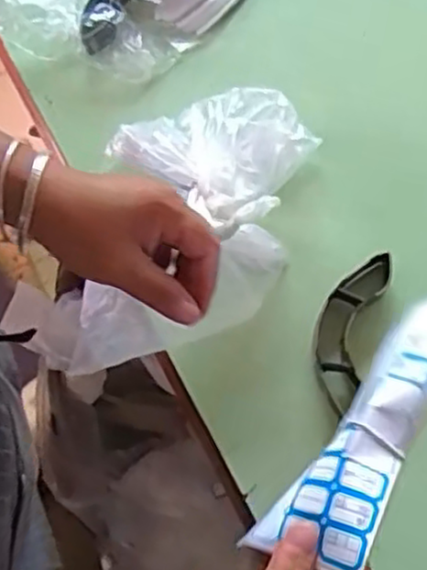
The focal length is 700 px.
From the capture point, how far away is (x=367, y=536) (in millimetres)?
398

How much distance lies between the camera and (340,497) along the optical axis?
414 mm

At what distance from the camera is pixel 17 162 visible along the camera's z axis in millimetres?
402

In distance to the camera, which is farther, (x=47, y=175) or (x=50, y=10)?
(x=50, y=10)

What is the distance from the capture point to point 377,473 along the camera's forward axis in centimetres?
42.0

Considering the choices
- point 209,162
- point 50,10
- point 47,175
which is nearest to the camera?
point 47,175

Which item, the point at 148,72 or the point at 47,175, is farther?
the point at 148,72

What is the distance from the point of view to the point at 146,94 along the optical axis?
32.83 inches

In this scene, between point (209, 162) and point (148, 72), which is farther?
point (148, 72)

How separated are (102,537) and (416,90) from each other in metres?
0.679

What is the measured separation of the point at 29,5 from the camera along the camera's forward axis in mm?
815

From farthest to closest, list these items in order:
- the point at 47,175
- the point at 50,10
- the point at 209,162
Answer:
the point at 50,10
the point at 209,162
the point at 47,175

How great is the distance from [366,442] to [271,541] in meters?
0.081

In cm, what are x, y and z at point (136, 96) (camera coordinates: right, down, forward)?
(-9.1, -22.5, 82.9)

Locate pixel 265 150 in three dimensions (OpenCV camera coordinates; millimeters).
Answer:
(52, -134, 687)

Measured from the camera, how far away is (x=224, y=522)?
84.3cm

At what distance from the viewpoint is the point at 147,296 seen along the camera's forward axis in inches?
16.49

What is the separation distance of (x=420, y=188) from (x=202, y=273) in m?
0.450

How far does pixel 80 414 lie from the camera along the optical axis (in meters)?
0.968

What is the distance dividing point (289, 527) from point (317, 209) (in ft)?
1.491

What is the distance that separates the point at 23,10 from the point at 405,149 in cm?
47.4

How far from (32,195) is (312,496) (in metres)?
0.240

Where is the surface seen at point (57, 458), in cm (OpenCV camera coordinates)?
(-19.8, 21.8, 94.7)
